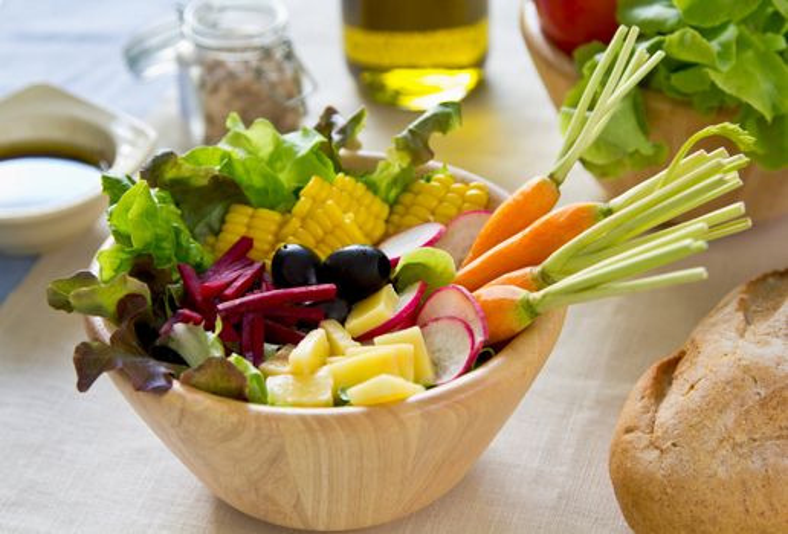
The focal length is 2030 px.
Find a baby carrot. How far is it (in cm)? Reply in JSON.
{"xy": [584, 286], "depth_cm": 66.0}
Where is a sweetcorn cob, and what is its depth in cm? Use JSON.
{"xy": [335, 215], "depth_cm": 73.9}
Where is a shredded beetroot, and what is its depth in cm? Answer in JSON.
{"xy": [278, 298], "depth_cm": 68.8}
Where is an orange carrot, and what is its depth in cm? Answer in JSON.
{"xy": [532, 243], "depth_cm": 71.5}
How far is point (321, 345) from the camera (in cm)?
66.6
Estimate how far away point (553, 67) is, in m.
0.853
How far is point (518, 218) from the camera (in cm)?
73.0
